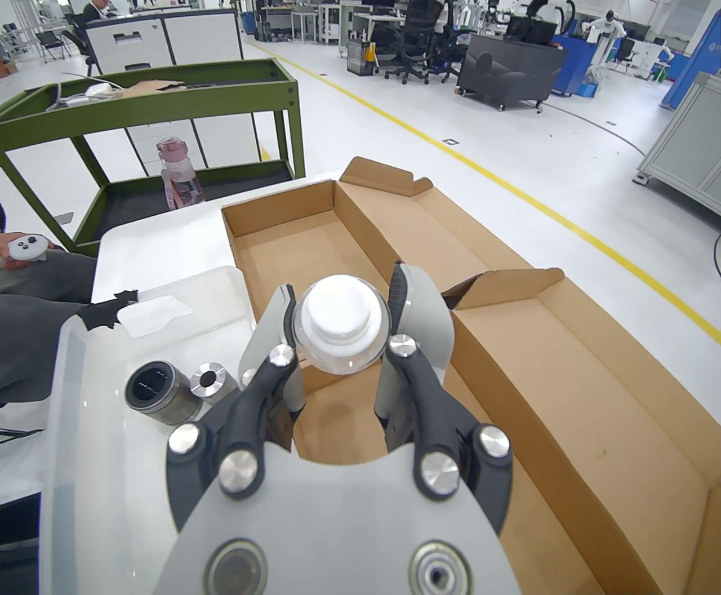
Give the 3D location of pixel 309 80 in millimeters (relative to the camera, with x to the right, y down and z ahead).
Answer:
(-556, -2725, 3455)

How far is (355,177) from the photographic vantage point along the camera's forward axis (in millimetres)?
521

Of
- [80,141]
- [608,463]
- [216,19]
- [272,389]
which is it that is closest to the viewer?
[272,389]

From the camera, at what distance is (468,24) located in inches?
132.97

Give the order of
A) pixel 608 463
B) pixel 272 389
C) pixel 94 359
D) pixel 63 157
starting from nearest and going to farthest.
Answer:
pixel 272 389
pixel 608 463
pixel 94 359
pixel 63 157

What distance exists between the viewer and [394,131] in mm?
2387

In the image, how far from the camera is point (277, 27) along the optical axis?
16.551ft

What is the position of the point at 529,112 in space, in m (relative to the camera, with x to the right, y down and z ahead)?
(2.082, -2.031, 2.979)

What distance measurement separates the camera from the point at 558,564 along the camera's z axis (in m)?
0.218

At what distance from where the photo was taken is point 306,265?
1.502 feet

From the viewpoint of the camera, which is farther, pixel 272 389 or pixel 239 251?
pixel 239 251

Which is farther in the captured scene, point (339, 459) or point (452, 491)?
point (339, 459)

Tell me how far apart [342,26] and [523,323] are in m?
5.894

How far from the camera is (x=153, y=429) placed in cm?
30.0

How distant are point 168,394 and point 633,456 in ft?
1.559

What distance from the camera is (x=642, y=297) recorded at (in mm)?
1220

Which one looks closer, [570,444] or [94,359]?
[570,444]

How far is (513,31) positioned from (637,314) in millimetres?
3233

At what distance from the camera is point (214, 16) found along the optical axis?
4.092 ft

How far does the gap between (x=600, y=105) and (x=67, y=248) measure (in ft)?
18.807

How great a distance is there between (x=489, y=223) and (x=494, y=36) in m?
2.715

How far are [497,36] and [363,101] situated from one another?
160.5cm

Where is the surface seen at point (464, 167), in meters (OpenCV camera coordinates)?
(0.840, -0.886, 1.967)
